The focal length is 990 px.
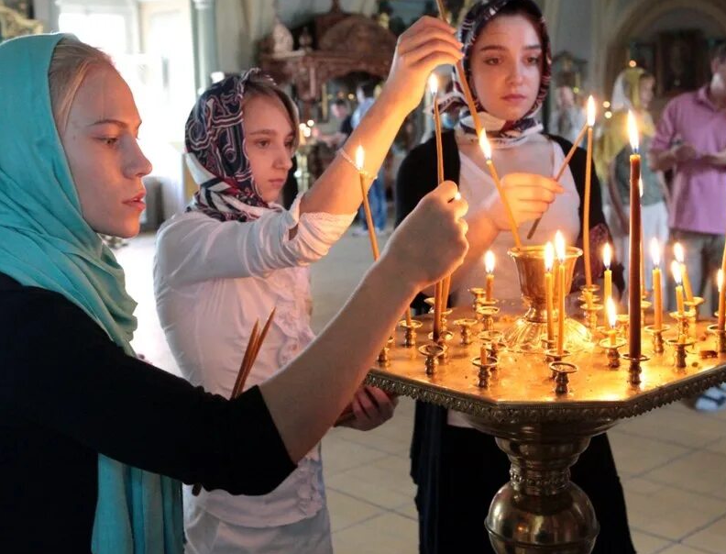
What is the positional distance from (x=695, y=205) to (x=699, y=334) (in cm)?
368

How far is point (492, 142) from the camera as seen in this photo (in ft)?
8.12

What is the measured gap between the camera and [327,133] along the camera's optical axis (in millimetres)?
15047

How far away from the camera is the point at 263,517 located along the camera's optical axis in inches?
82.1

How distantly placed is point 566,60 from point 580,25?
816mm

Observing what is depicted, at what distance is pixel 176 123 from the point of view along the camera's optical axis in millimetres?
14970

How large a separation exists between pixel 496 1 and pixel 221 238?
0.90m

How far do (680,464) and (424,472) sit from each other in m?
2.49

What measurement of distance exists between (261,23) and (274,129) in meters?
12.5

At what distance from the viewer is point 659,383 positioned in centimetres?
152

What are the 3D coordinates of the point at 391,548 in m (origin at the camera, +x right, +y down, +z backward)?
(0.11, 1.01, -3.68)

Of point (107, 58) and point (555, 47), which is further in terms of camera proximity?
point (555, 47)

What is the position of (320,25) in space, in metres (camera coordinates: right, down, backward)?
(-0.62, -3.63, -14.31)

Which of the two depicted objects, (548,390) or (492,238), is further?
(492,238)

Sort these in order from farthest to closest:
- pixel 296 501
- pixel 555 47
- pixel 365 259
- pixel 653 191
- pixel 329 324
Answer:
pixel 555 47, pixel 365 259, pixel 653 191, pixel 296 501, pixel 329 324

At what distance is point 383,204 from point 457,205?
38.3 feet

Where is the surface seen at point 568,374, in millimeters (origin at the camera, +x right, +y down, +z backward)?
(326, 155, -1578)

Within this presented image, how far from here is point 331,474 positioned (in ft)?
14.7

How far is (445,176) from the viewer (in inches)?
95.4

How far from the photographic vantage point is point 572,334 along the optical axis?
1.82 meters

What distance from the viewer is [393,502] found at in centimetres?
414

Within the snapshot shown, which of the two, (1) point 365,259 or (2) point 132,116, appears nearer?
(2) point 132,116

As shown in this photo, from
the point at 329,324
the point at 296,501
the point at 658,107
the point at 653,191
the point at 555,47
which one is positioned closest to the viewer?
the point at 329,324
